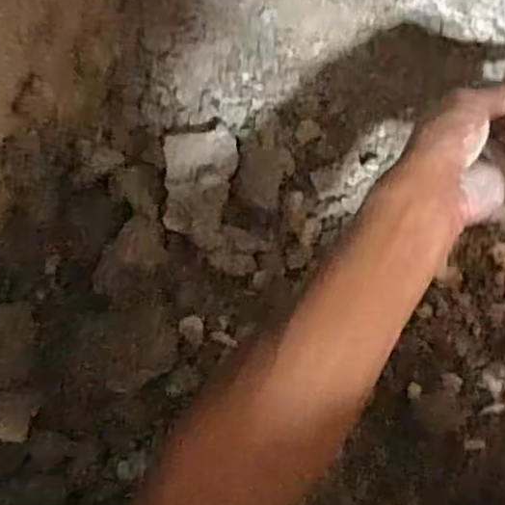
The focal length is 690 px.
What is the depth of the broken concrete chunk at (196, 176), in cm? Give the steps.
Opposite edges: (205, 125), (208, 245)
Real size ≈ 9.6 cm
Size in pixels = √((208 - 205)² + (245 - 125)²) = 120 px
Distance = focal length · real size / size in pixels = 690 · 9.6 / 120 = 55.2 cm
